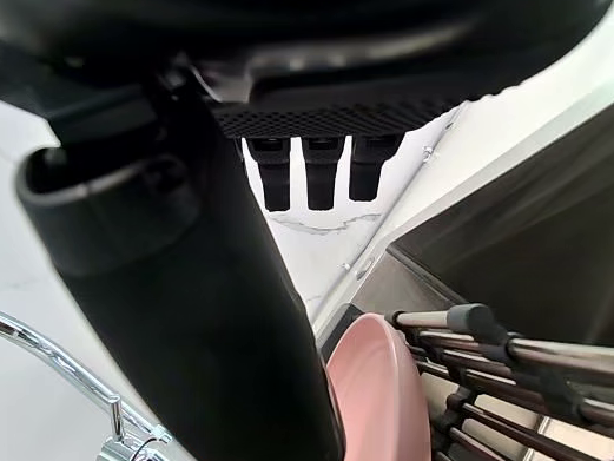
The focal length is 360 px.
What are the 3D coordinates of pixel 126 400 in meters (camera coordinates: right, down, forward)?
(-0.207, 0.195, 0.403)

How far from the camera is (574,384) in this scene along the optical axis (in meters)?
0.10

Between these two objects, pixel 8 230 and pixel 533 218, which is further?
pixel 8 230

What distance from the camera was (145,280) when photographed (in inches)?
2.17

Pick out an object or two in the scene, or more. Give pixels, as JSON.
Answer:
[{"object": "plate", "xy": [377, 414]}]

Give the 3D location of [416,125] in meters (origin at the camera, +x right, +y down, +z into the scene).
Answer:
(0.024, -0.023, 0.077)

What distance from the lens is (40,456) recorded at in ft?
1.31

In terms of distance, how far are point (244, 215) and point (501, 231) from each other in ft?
0.61

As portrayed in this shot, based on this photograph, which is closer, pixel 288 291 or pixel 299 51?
pixel 299 51

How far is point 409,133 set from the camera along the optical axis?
549mm

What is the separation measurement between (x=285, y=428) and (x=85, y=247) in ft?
0.18

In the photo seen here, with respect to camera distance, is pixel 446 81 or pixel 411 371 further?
pixel 411 371

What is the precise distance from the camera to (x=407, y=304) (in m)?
0.32

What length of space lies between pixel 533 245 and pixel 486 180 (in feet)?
0.15

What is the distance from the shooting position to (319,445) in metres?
0.08

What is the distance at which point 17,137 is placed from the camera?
438 mm

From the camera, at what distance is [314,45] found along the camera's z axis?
0.05 metres
